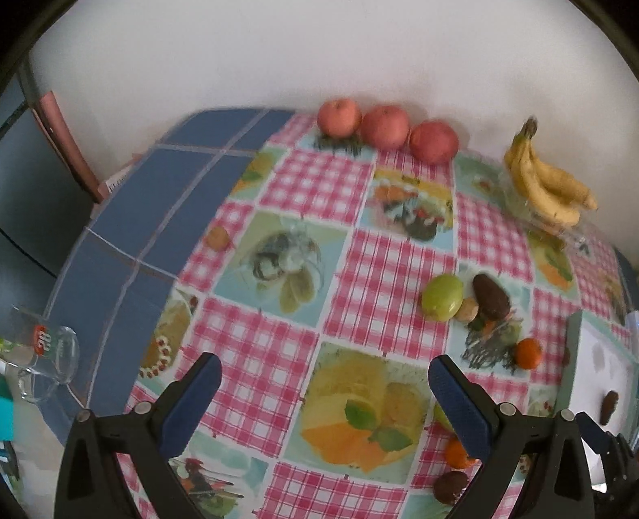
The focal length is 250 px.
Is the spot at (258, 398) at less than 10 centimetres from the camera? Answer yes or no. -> No
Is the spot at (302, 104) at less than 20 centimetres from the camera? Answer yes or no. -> No
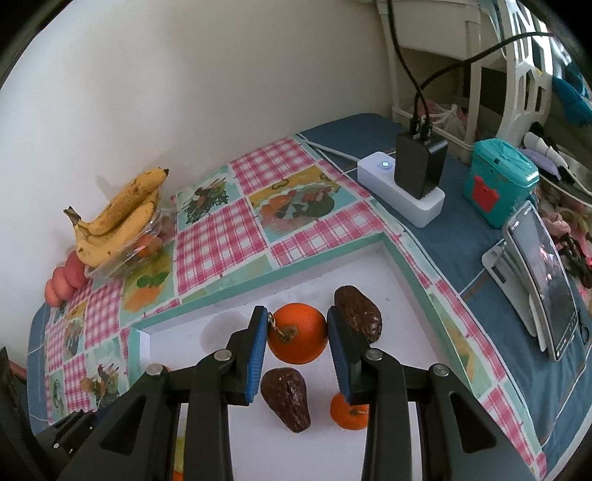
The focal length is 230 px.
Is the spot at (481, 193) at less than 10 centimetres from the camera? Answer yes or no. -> No
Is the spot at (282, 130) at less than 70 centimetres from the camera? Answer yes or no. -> Yes
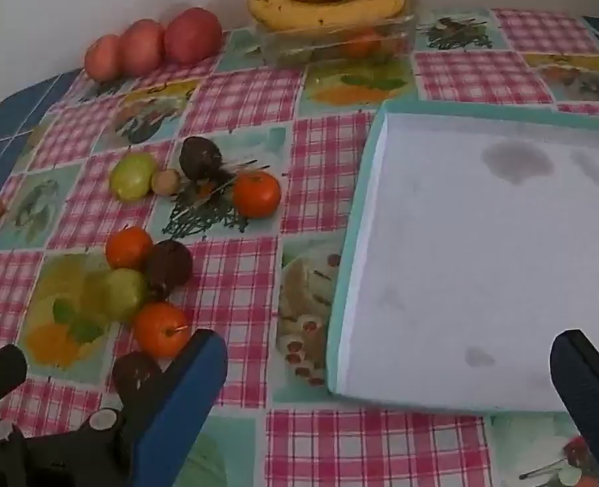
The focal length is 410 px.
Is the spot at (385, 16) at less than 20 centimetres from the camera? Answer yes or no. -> No
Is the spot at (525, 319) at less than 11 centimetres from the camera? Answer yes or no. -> No
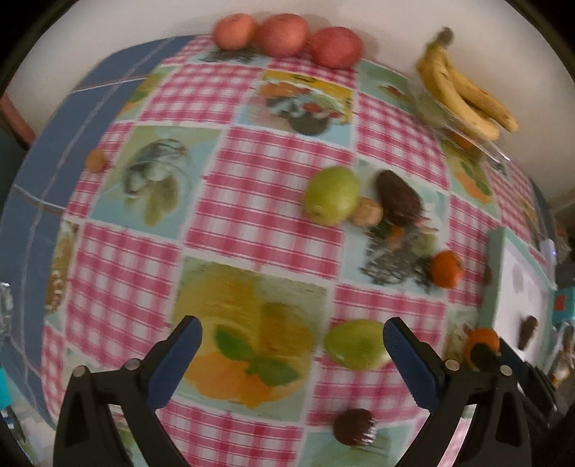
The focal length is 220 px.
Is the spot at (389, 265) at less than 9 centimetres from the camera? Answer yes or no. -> No
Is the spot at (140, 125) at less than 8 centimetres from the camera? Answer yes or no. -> No
